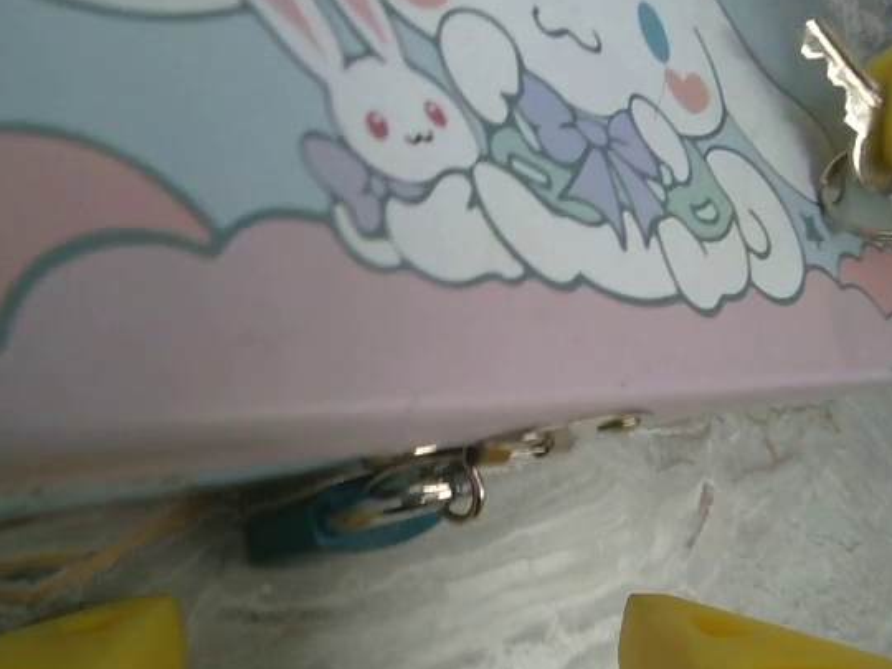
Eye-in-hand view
Q: Are my fingertips within 35 mm of the pastel-blue cartoon tin at [351, 238]?
A: No
Q: In this image, how far are the gripper's fingertips from the key at [841, 70]?
A: Approximately 101 mm.
